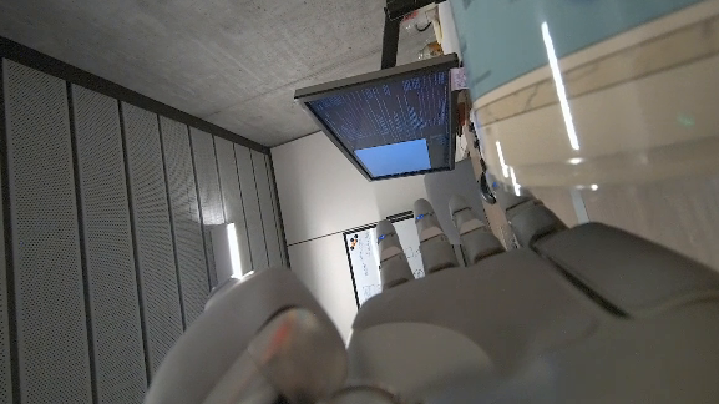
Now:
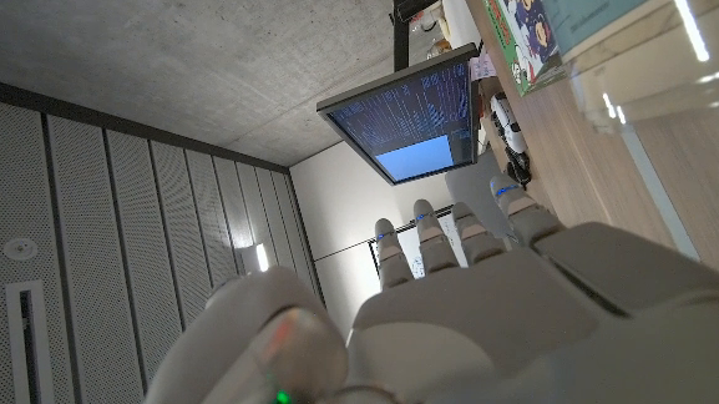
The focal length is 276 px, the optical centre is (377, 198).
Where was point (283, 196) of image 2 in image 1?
[261, 178]
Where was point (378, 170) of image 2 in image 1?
[356, 164]
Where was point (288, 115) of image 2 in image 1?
[273, 94]
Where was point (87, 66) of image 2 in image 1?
[53, 12]
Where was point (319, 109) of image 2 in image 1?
[297, 96]
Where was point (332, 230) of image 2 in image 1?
[308, 217]
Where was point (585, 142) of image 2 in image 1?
hidden
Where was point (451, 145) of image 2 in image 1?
[430, 149]
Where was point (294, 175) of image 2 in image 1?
[275, 157]
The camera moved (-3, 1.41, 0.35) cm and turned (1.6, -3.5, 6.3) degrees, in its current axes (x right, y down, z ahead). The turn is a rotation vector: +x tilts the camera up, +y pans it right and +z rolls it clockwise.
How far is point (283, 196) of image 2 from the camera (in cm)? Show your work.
In image 1: (261, 178)
Lens distortion: small
Corrected for the turn = (261, 178) rotated by (-1.6, 3.5, -6.3) degrees = (279, 198)
Disparity in x = 279 - 283 = -4 px, too small to triangulate
Depth ~ 239.0 cm
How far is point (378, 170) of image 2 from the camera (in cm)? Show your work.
In image 1: (356, 164)
Lens distortion: small
Corrected for the turn = (356, 164) rotated by (-1.6, 3.5, -6.3) degrees = (370, 173)
Disparity in x = 370 - 378 = -8 px, too small to triangulate
Depth ~ 104.0 cm
